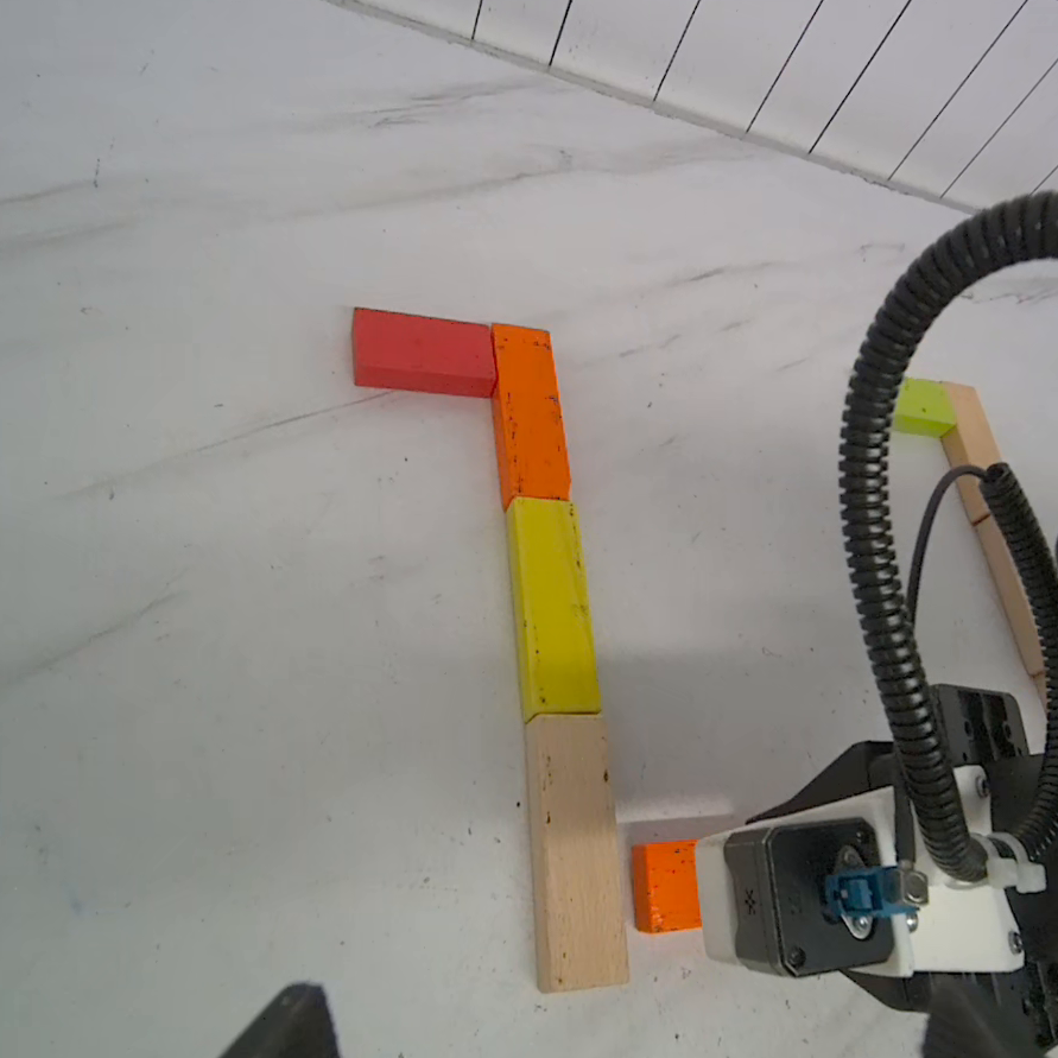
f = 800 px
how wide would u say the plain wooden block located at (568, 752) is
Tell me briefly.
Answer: Looks like 32 mm.
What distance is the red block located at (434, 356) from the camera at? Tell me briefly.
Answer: 350 mm, roughly.
